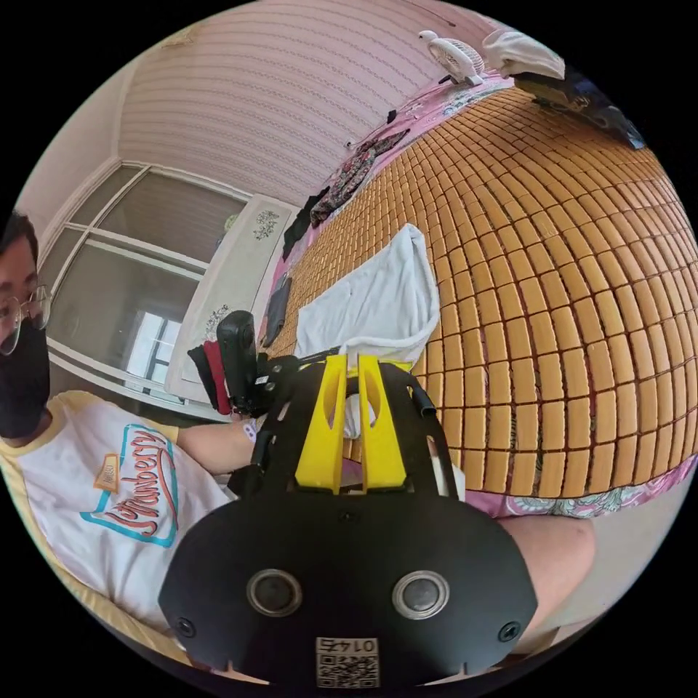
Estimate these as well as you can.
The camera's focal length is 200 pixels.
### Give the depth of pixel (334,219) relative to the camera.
approximately 67.8 centimetres

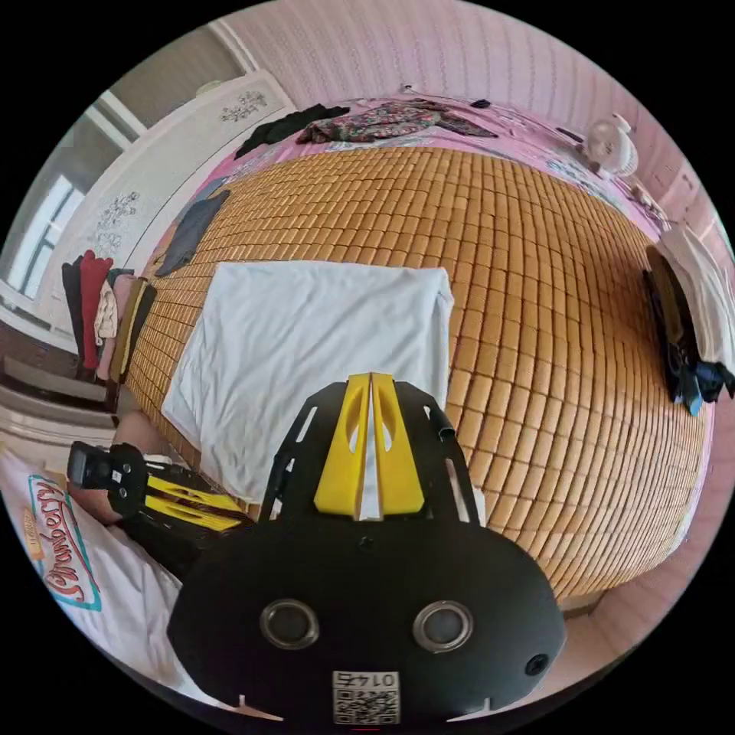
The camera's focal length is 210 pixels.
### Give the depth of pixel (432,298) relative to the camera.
approximately 22.5 centimetres

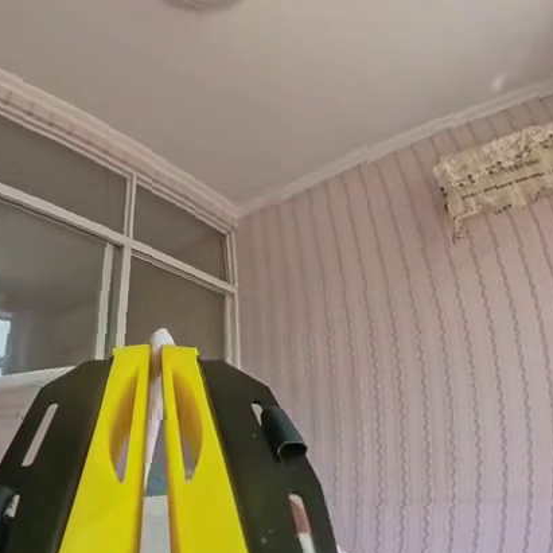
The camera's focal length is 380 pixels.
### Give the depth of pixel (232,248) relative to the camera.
approximately 270.8 centimetres

